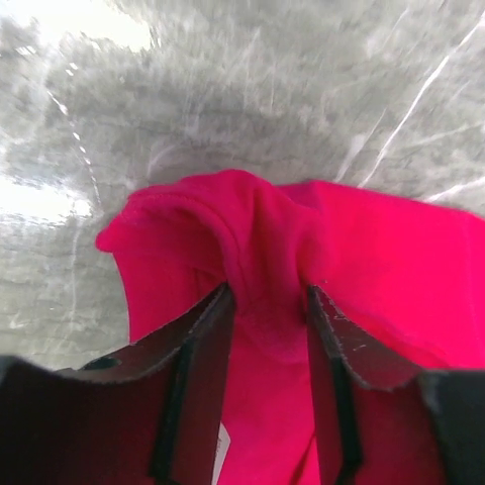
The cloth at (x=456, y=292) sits 4.7 in from the gripper's fingertips.
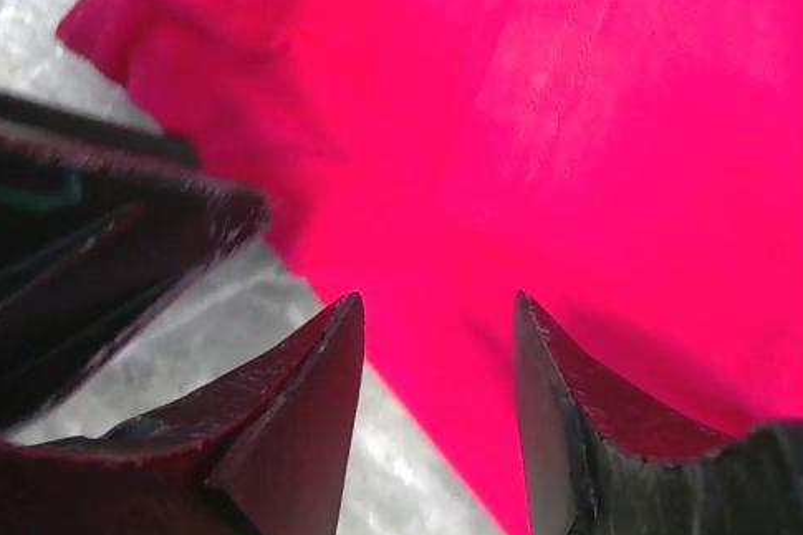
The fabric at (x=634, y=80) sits 2.9 in from the gripper's fingertips.
